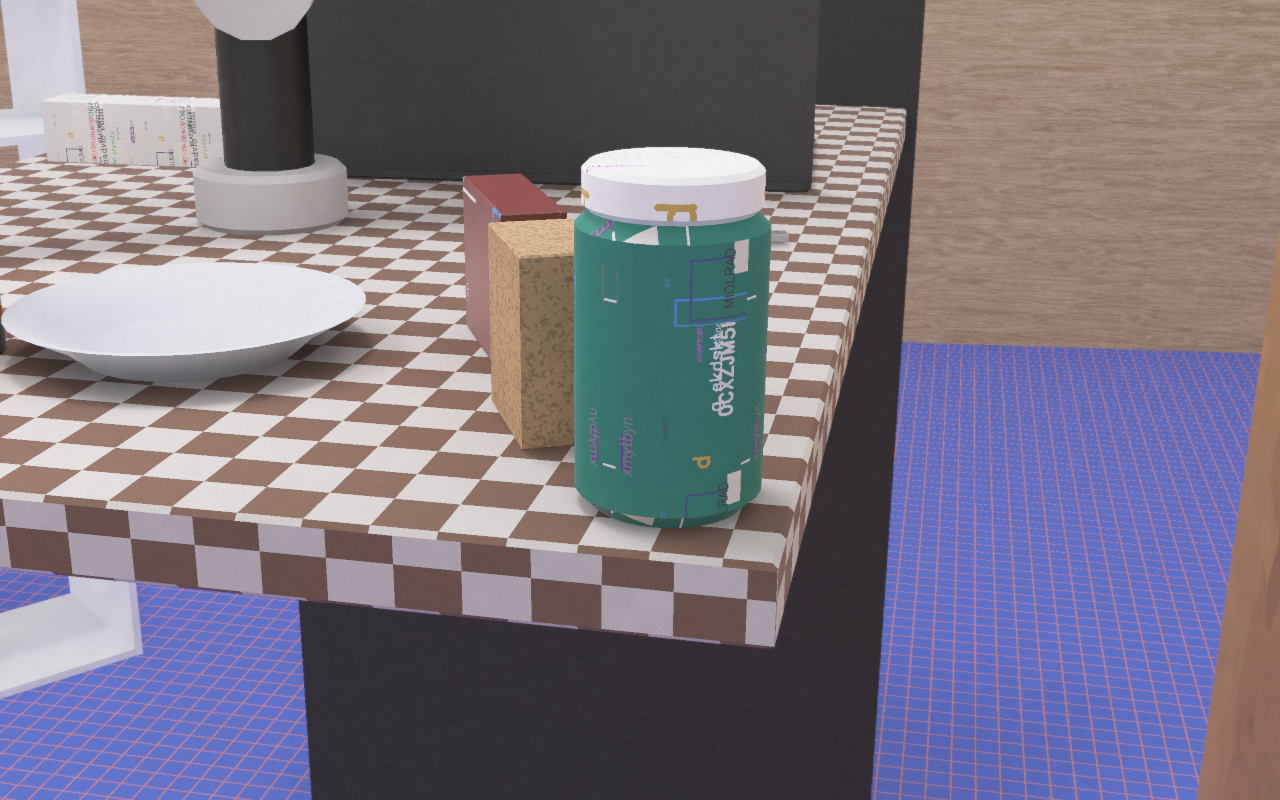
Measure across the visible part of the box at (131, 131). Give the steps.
Actual span ≈ 4.8 cm
Edges: (131, 164), (133, 96)
Apparent span = √((133 − 131)² + (164 − 96)²) = 68 px
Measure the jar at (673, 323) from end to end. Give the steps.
Actual span ≈ 12.4 cm
Edges: (673, 147), (673, 527)
Apparent span = 527 − 147 = 380 px
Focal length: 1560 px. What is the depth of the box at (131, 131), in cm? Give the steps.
Depth = focal length × actual span / apparent span = 1560 × 4.8 / 68 = 110.1 cm
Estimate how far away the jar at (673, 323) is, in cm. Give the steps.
Depth = focal length × actual span / apparent span = 1560 × 12.4 / 380 = 50.9 cm
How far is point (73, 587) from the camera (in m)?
2.516
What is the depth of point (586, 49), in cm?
101.2
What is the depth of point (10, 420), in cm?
60.6
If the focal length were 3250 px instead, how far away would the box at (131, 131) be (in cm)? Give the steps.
Depth = focal length × actual span / apparent span = 3250 × 4.8 / 68 = 229.4 cm
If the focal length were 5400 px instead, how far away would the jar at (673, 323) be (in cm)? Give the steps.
Depth = focal length × actual span / apparent span = 5400 × 12.4 / 380 = 176.2 cm
